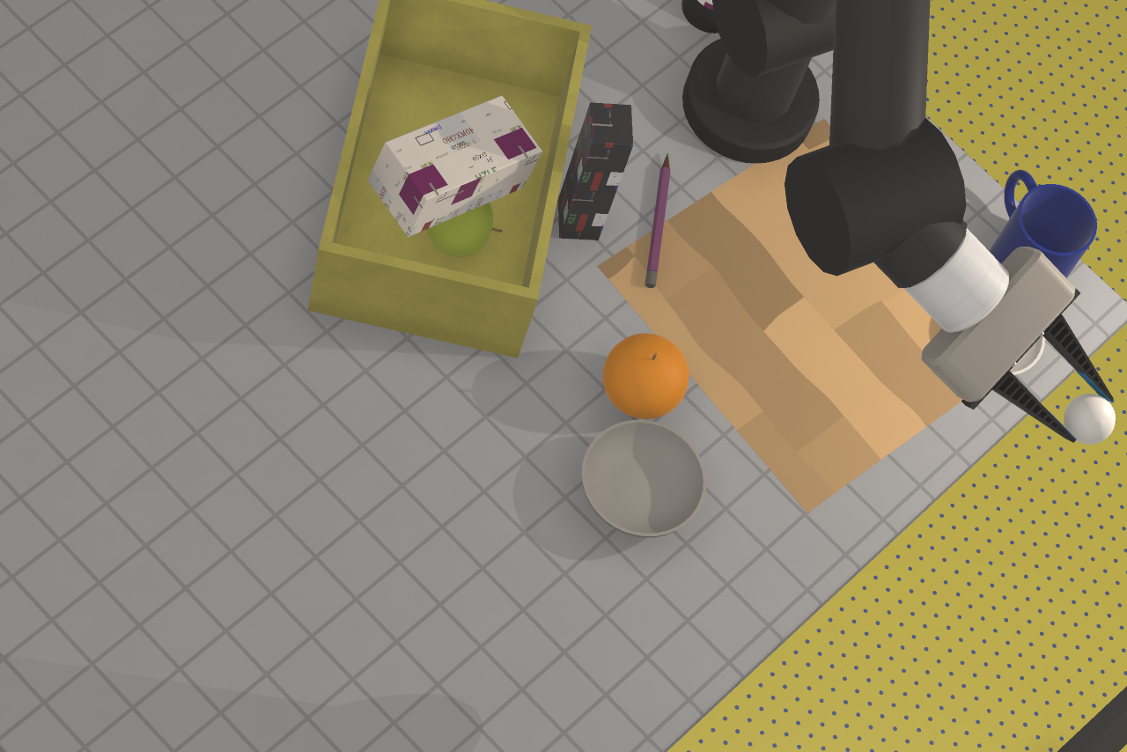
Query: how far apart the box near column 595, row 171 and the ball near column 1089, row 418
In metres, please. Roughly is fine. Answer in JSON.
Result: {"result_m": 0.5}
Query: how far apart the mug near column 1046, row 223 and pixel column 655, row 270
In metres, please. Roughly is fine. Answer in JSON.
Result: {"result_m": 0.4}
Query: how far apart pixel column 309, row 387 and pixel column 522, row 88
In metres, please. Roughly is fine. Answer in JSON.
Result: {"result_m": 0.4}
